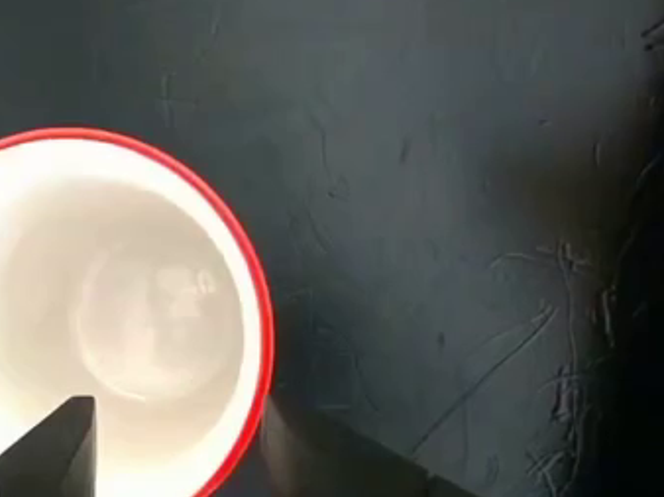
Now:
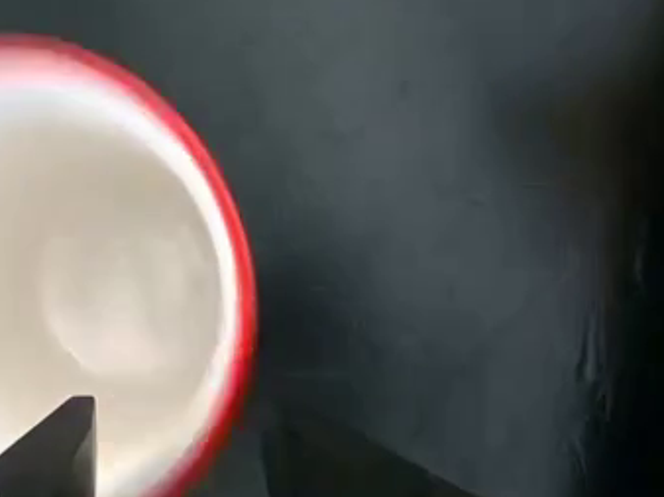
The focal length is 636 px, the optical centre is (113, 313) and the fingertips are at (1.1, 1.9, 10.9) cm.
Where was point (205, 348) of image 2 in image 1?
[223, 380]
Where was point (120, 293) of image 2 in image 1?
[148, 324]
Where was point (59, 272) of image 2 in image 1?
[98, 309]
